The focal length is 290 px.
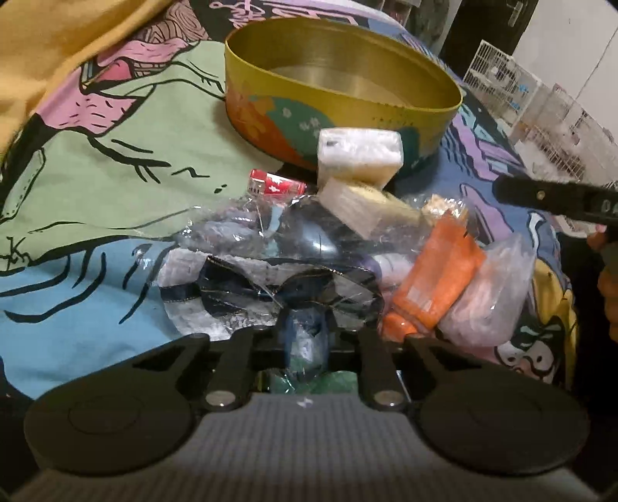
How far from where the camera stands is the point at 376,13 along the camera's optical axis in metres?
0.720

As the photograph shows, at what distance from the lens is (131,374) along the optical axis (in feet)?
0.197

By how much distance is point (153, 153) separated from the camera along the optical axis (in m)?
0.230

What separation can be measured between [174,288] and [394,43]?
0.419 meters

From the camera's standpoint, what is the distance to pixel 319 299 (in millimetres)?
150

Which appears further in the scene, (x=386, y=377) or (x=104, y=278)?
(x=104, y=278)

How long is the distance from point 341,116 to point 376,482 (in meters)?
0.220

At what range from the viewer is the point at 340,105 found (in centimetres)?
19.7

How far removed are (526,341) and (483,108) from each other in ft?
1.593

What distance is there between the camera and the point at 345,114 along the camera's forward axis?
20.2 cm

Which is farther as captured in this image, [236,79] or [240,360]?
[236,79]

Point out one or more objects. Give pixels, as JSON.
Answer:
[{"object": "clear crinkly packet", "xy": [270, 285]}, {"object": "orange packet", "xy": [436, 278]}]

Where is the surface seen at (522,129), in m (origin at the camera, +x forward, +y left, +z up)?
(1.260, -1.304, 0.703)

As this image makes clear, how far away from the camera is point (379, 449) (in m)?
0.043

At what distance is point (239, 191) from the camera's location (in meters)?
0.230

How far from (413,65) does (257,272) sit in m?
0.372

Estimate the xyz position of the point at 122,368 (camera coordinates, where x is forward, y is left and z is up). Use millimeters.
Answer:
(62, 50, -34)

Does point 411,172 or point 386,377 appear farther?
point 411,172
